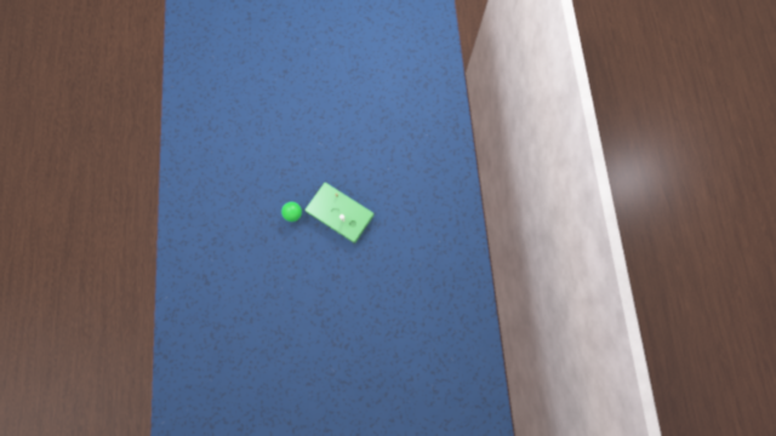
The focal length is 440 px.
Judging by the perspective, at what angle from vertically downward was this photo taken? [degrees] 13
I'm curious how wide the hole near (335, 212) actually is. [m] 0.021
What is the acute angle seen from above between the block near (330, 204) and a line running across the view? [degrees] 33
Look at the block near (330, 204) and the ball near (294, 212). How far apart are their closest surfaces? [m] 0.009
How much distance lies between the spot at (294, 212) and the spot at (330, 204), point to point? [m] 0.082
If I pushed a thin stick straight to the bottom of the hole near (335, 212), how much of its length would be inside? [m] 0.005
